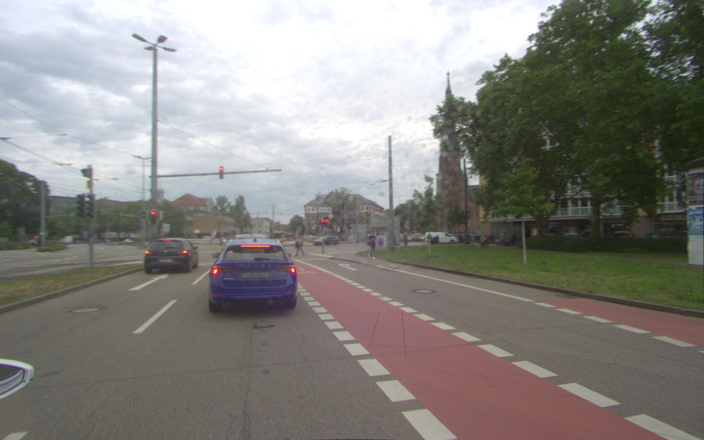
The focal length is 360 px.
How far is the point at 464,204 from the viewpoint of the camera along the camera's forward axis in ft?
151

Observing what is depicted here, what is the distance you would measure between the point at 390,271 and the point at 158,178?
16.7m

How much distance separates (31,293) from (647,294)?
49.0 ft

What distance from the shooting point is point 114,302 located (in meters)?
8.19

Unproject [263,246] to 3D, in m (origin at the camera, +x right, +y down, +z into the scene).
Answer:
(-1.73, 0.37, 7.01)

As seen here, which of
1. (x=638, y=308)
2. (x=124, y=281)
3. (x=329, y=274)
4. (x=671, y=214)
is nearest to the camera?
(x=638, y=308)

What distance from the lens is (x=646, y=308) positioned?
774 centimetres

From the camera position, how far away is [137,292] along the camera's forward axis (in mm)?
9596

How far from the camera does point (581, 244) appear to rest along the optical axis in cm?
2858

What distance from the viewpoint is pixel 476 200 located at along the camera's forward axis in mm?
45336

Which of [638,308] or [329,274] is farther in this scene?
[329,274]

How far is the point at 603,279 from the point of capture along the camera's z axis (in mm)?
11676

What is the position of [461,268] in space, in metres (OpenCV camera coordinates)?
(4.87, 1.79, 16.13)

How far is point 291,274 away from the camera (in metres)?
6.96

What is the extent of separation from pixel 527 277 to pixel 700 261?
7.27 metres

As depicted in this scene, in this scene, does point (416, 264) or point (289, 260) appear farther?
point (416, 264)

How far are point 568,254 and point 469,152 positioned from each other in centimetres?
1458

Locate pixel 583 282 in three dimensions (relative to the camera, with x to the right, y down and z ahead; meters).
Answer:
(7.14, 1.65, 11.15)

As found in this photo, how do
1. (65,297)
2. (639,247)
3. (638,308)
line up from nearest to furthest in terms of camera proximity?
(638,308), (65,297), (639,247)

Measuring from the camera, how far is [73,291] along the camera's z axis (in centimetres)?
968

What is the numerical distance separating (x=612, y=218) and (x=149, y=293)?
52115 mm

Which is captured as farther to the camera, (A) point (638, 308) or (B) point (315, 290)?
(B) point (315, 290)

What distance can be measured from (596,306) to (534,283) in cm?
308
